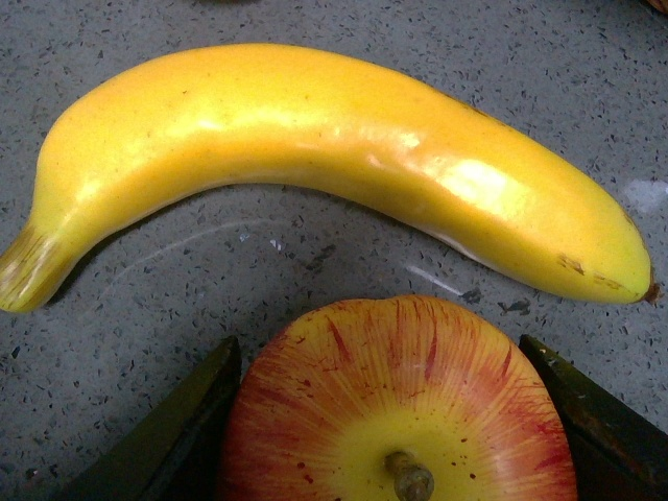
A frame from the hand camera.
Q1. How far does the spot at <74, 438> lie from the point of view of this shot? No need to be exact.
A1. roughly 12 cm

Q2. How far does the spot at <257, 39> lie from the point of view of this shot? No need to be exact.
A2. roughly 16 cm

Q3. Quick one: depth of the spot at <164, 374>? No need to be exact.
A3. roughly 13 cm

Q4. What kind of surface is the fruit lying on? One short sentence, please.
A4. It is lying on a shiny grey surface with dark speckles.

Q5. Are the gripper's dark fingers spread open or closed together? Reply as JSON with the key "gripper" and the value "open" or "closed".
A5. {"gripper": "open"}

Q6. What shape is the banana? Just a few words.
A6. Long and curved, like an arch

Q7. What's the camera's distance to the apple @ <397, 408>? No need to be exact.
A7. roughly 7 cm

